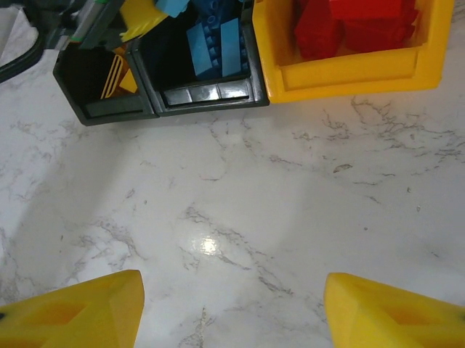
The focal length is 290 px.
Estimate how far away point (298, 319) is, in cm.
21.2
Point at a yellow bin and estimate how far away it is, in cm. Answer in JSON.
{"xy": [410, 68], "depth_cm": 19.1}
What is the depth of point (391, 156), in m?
0.215
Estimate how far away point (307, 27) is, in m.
0.239
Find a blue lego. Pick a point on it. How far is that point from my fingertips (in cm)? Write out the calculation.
Where the fingertips would meet: pixel (234, 286), depth ~ 9.3 cm
Blue lego: pixel (229, 28), depth ~ 27.7 cm
Ahead = object depth - fingertip depth = 27.7 - 9.3 = 18.4 cm
Right of the fingertips ~ -0.3 cm
Down from the fingertips ~ -18.0 cm
Distance = sqrt(ahead**2 + right**2 + down**2) = sqrt(18.4**2 + (-0.3)**2 + (-18.0)**2) = 25.7 cm
